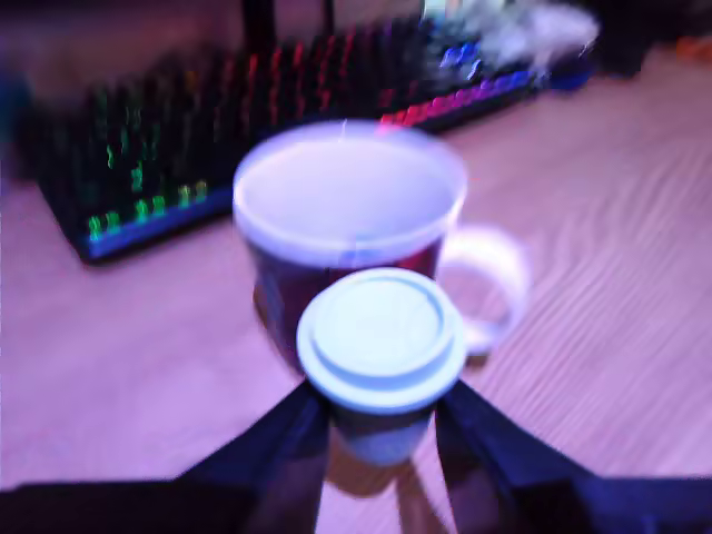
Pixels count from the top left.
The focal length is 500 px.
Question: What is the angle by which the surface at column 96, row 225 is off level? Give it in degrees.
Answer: 44 deg.

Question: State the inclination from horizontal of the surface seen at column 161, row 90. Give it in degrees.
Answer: 6 deg.

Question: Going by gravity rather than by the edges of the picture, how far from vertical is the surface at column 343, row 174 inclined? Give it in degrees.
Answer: 4 deg.

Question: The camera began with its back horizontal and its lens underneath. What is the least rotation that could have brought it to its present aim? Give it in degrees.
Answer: 48 deg.

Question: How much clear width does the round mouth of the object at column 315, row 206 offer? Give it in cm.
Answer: 8 cm.

